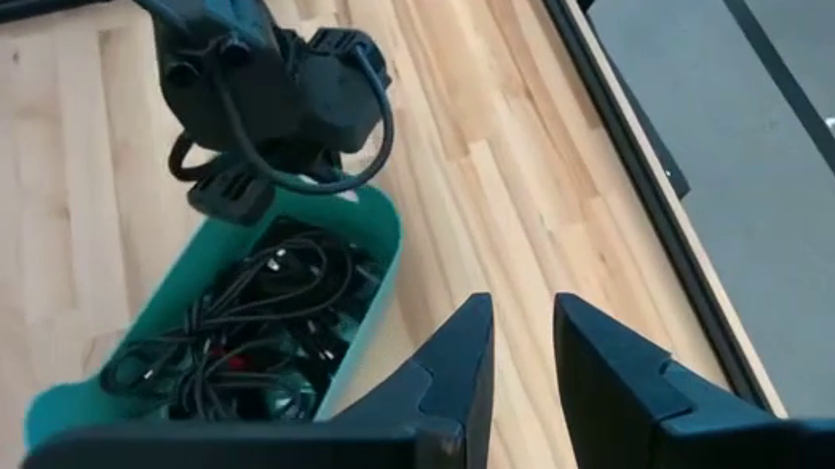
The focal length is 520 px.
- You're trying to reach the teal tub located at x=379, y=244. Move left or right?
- Left.
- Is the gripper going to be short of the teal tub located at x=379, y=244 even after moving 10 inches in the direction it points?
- Yep.
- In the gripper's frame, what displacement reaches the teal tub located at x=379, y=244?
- Left by 4.2 inches, down by 5.5 inches, forward by 14.2 inches.
